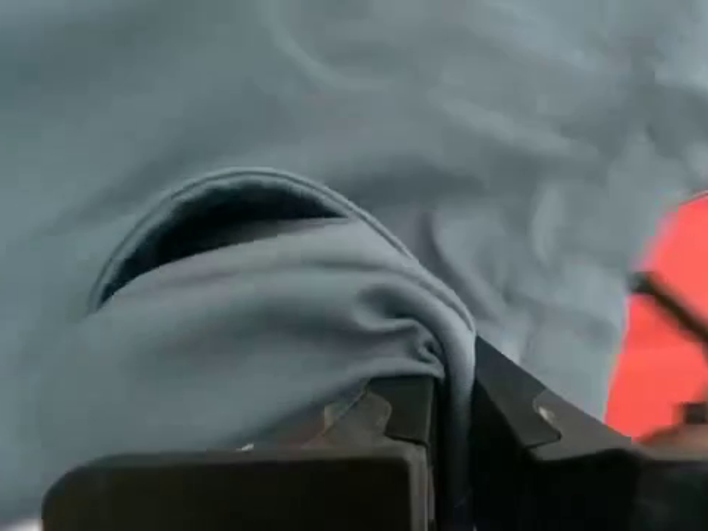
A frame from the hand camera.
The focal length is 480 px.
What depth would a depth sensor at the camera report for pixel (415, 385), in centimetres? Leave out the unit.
8
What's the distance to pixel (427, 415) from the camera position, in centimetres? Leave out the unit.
7
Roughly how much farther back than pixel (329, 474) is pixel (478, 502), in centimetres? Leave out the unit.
4
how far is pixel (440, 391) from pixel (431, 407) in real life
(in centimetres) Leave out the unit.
1
